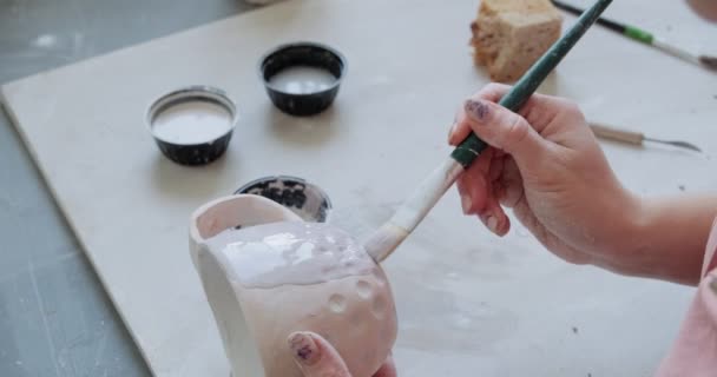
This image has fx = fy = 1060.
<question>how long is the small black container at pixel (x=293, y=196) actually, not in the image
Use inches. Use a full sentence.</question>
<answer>The actual length of the small black container at pixel (x=293, y=196) is close to 2.7in.</answer>
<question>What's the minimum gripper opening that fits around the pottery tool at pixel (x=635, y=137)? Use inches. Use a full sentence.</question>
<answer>The width across the pottery tool at pixel (x=635, y=137) works out to 0.4in.</answer>
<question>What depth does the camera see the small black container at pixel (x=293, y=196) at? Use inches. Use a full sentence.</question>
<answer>Seen from the camera, the small black container at pixel (x=293, y=196) lies at a depth of 32.0in.</answer>
